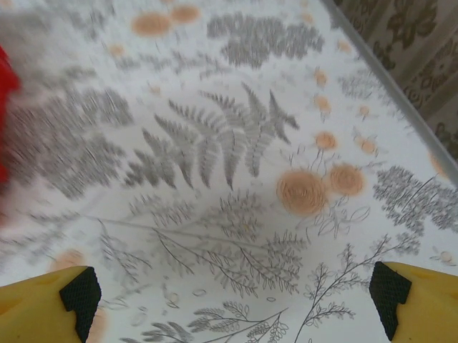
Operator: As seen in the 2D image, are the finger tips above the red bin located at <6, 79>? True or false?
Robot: False
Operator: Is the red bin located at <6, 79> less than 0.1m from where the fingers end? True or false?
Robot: False
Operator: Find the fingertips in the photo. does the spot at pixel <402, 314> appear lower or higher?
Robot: Lower
